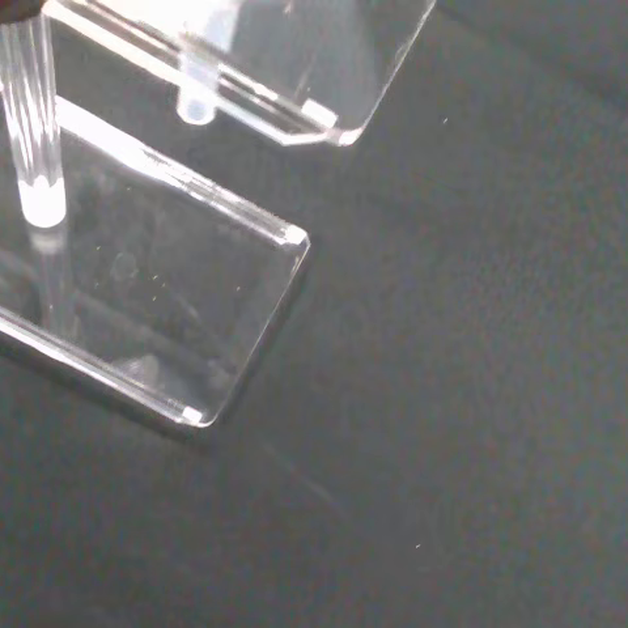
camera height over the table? 30.3 cm.
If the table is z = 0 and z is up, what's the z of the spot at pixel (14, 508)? 0.0 cm.
